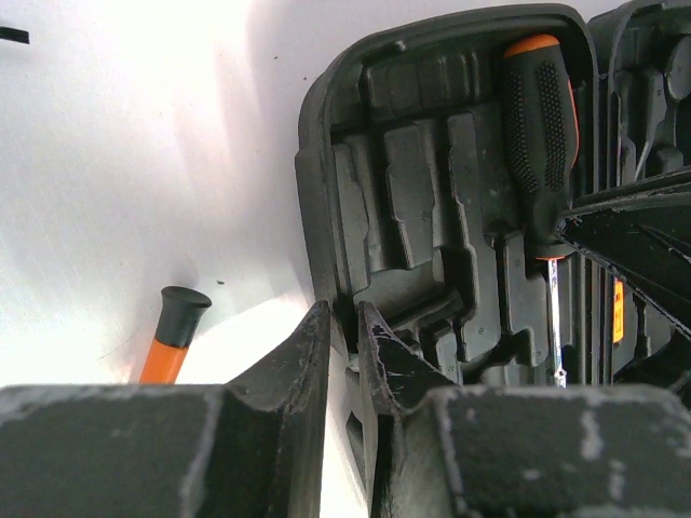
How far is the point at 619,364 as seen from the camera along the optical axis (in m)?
0.26

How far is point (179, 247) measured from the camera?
14.0 centimetres

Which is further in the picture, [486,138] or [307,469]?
[486,138]

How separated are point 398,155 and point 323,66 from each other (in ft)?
0.14

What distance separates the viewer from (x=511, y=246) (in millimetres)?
187

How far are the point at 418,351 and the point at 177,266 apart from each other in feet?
0.33

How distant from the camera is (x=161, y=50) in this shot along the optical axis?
0.12 m

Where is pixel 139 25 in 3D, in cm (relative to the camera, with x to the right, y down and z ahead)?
(-6.1, -6.8, 12.1)

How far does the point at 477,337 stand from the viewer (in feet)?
0.62

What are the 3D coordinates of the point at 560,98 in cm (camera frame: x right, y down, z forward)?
(8.7, -6.6, 17.1)

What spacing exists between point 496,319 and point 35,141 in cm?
18.3

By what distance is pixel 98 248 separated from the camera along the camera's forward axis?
5.03 inches

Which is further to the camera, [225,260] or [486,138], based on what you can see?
[486,138]

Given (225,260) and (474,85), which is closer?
(225,260)

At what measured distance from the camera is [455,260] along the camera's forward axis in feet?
0.59

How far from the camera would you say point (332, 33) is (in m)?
0.15

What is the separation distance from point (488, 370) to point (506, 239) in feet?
0.21

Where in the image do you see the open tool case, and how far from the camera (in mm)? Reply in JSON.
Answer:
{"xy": [315, 162], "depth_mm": 135}
